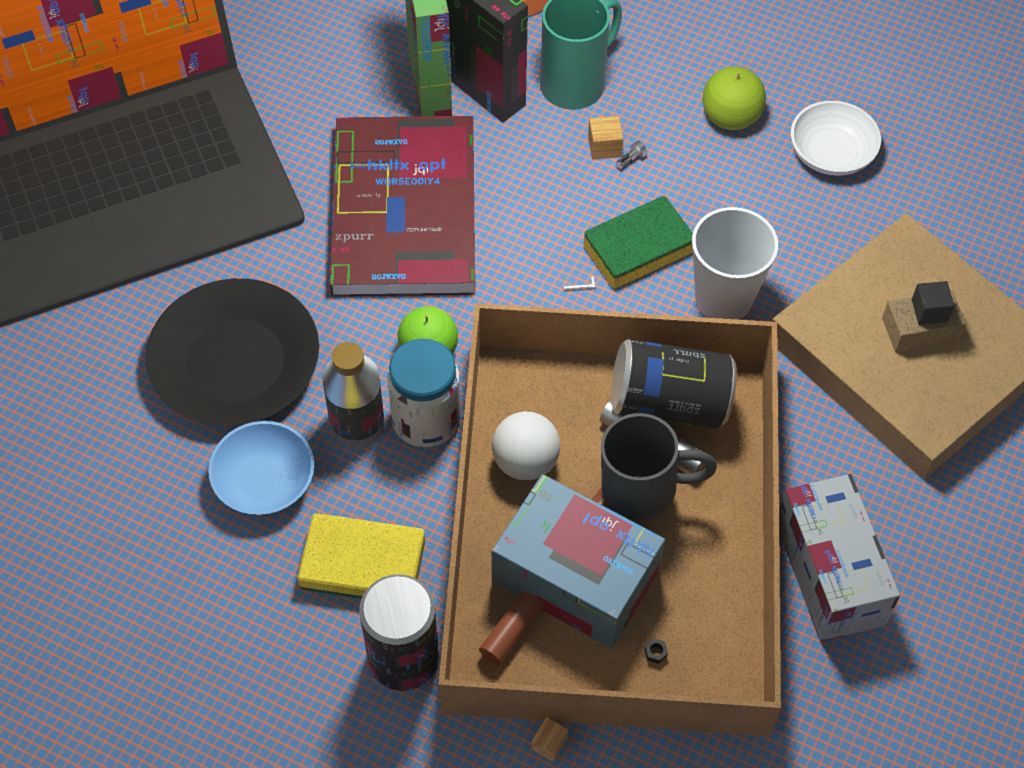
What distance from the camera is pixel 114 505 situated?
5.556 feet

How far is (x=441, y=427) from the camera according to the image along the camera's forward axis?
1.696 metres

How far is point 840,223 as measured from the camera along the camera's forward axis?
73.65 inches

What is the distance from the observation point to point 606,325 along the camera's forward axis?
173.5cm

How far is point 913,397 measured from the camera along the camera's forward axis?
1713mm

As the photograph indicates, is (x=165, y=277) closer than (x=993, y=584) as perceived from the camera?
No

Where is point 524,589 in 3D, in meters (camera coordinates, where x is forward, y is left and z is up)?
(1.620, -0.012, -0.192)

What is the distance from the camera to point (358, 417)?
5.499 feet

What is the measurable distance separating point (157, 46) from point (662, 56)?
0.567 m

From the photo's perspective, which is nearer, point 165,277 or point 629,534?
point 629,534

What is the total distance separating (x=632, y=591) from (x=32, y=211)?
78.0 centimetres

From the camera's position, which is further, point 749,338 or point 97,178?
point 97,178

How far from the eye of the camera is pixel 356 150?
1.887 m

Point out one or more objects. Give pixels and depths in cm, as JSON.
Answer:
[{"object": "nut", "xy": [656, 657], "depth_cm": 160.4}, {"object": "laptop", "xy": [124, 148], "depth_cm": 189.9}]

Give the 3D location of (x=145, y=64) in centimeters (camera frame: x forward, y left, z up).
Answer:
(190.4, 40.2, 35.1)

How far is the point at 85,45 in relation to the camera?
1853 mm

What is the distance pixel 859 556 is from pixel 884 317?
0.281m

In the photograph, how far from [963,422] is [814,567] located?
23.6cm
